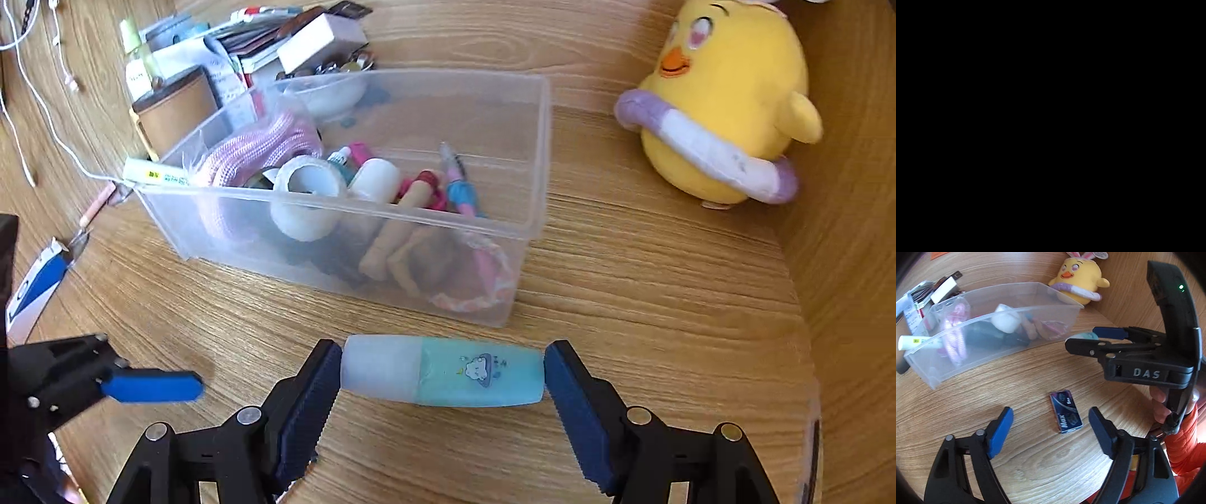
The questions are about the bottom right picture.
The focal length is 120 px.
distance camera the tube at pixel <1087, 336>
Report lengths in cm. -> 15.8 centimeters.
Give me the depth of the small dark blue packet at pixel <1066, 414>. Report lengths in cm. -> 13.1 centimeters.
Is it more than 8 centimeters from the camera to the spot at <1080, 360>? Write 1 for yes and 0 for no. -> 1
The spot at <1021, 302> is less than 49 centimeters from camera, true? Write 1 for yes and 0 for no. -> 1
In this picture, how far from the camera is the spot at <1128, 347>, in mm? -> 82 millimeters.
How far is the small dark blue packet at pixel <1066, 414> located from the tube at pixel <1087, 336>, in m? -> 0.110 meters.
